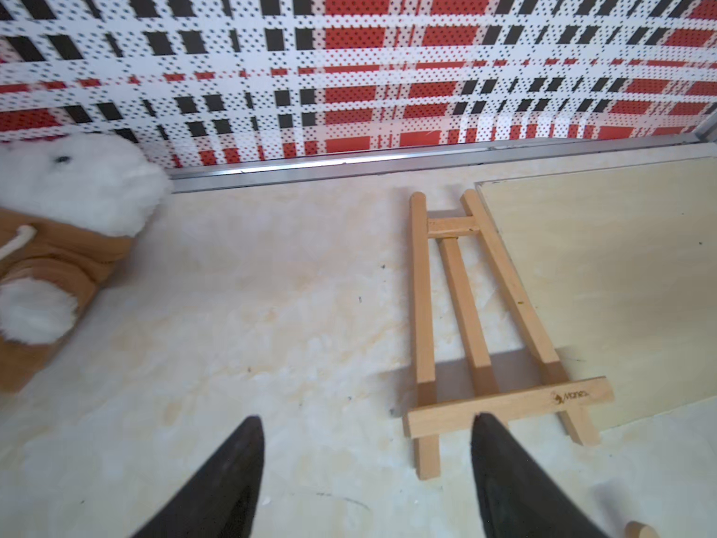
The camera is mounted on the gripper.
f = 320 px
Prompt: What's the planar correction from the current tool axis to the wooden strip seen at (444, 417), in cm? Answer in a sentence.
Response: Shift 6.4 cm right and 14.1 cm down.

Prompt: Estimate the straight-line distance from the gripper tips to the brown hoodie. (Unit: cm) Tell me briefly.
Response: 30.2 cm, roughly.

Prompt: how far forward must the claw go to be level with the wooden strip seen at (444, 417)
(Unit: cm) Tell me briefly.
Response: 11.2 cm or so.

